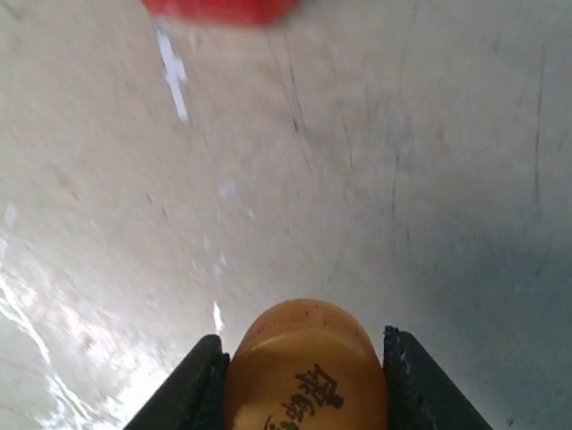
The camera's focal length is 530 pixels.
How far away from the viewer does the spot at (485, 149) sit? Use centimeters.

Somewhere near 17.8cm.

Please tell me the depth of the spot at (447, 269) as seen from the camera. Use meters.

Depth: 0.178m.

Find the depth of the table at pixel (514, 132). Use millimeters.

That's 178mm.

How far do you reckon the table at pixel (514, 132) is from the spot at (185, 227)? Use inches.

That's roughly 4.7in.

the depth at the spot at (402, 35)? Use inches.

Its depth is about 7.1in.

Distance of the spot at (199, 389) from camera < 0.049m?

no

